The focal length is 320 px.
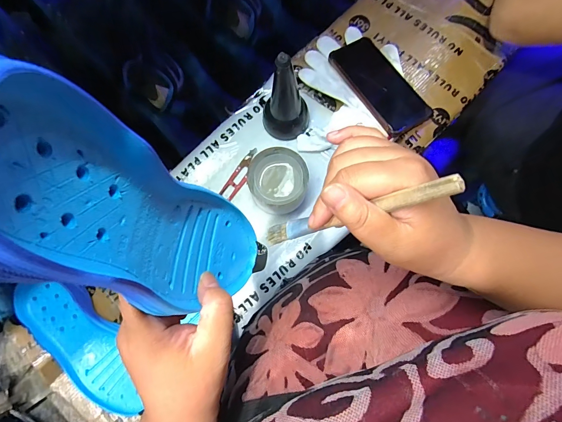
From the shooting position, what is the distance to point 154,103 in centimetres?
51.5

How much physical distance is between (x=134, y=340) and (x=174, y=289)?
0.126 ft

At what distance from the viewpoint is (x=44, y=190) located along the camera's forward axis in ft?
0.397

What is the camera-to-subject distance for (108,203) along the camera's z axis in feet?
0.496

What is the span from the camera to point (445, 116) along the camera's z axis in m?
0.504

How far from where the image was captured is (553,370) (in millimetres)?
166

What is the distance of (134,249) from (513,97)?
0.691 m

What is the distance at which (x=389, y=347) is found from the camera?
24.8 centimetres

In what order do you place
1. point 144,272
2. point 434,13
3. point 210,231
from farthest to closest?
point 434,13 > point 210,231 > point 144,272

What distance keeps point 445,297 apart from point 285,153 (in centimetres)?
25.9

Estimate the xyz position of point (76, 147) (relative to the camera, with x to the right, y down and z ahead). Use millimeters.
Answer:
(-87, -27, 134)

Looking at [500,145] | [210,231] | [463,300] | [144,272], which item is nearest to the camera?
[144,272]

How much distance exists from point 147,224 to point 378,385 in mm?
162

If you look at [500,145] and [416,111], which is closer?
[416,111]

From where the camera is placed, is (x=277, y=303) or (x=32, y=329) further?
(x=32, y=329)

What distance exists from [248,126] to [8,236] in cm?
41.1

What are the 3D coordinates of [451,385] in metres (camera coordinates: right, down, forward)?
(0.093, 0.095, 0.177)

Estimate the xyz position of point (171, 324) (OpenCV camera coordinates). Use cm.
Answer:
(-7.3, 7.5, 21.2)

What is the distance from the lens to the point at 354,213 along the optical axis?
194 millimetres

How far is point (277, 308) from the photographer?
1.072ft

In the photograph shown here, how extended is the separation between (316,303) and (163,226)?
0.167 metres

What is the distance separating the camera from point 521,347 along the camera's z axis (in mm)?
184

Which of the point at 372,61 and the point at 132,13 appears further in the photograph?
the point at 132,13
